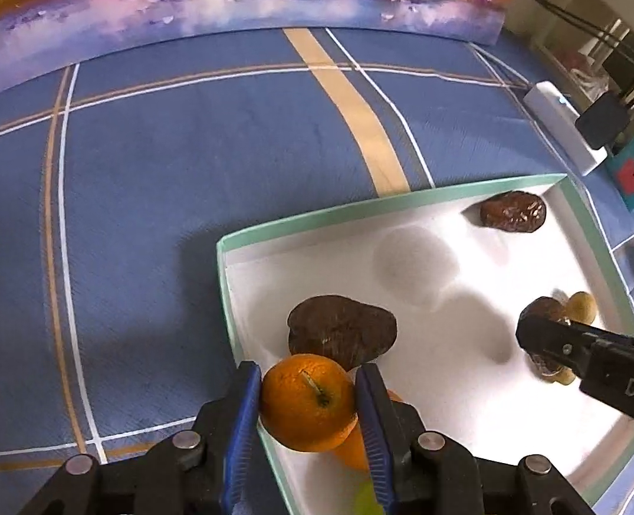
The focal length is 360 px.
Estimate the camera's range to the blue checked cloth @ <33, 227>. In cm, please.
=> 16.5 cm
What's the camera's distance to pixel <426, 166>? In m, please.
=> 0.243 m
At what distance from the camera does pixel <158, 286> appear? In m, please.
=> 0.172 m
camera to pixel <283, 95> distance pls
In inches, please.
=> 9.6 in
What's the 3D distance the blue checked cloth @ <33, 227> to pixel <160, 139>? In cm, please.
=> 9.7 cm
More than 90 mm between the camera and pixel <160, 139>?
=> yes
